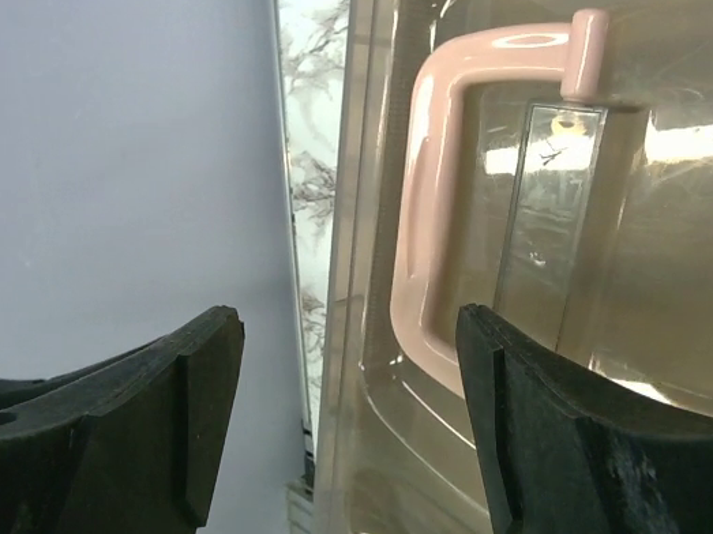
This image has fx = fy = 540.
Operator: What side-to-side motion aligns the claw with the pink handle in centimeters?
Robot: right: 5.0 cm
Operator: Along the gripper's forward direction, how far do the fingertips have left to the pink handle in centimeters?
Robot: 5.1 cm
